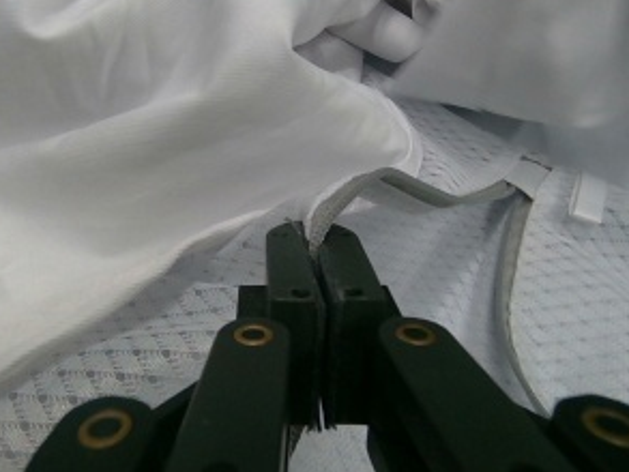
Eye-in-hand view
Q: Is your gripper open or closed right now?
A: Your gripper is closed, with its fingertips pressed together.
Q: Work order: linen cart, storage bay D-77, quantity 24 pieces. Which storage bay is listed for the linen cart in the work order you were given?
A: The linen cart is listed for storage bay D-77.
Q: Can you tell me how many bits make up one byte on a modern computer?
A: Eight bits
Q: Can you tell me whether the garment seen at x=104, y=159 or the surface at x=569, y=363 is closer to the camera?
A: the garment seen at x=104, y=159
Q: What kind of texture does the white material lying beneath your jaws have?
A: An open, net-like mesh
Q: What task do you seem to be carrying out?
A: Handling white fabric by its edge
